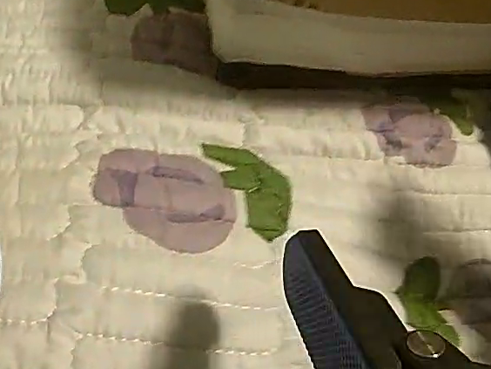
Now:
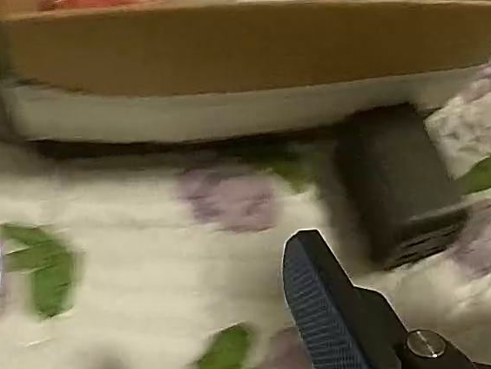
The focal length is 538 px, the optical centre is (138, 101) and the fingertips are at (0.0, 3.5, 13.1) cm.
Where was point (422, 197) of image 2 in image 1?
out of view
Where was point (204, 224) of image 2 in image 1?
[391, 157]
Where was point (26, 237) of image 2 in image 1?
[230, 158]
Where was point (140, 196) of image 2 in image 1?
[331, 125]
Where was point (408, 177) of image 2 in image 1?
out of view
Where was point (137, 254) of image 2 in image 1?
[335, 181]
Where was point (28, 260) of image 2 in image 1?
[235, 181]
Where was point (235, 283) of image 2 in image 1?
[421, 217]
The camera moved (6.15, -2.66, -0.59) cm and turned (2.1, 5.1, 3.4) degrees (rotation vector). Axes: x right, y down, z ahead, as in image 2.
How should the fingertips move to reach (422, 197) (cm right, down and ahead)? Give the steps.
Match in image 1: out of view, so can't triangulate
Depth ≈ 19.7 cm
Right of the camera ≈ 11.7 cm
Down from the camera ≈ 4.0 cm
Offset = (right, down, depth) - fingertips = (11.7, 4.0, 19.7) - (0.0, 3.5, 13.1) = (11.7, 0.5, 6.6) cm
Between the fingers? no
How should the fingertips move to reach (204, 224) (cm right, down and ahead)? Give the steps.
Match in image 1: (391, 157)
Lens distortion: too large to triangulate
Depth ≈ 22.4 cm
Right of the camera = (x - centre x) × depth / focal length = (204 - 138) × 22.4 / 538 = 2.7 cm
Down from the camera = (y - centre y) × depth / focal length = (224 - 101) × 22.4 / 538 = 5.1 cm
Offset = (right, down, depth) - fingertips = (2.7, 5.1, 22.4) - (0.0, 3.5, 13.1) = (2.7, 1.6, 9.3) cm
Between the fingers? no
